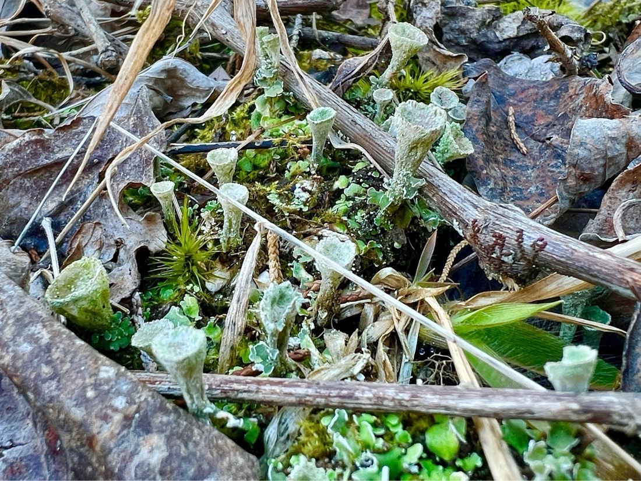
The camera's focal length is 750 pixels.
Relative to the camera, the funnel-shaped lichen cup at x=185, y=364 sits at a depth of 9.5 cm.
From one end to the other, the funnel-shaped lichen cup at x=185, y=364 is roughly 1.3 cm.
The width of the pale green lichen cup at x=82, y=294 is 0.9 cm.
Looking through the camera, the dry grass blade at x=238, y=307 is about 11.8 cm away.
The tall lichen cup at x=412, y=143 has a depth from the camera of 12.0 cm.
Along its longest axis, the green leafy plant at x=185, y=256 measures 1.7 cm.
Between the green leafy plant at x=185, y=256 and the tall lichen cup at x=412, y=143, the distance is 4.2 cm.
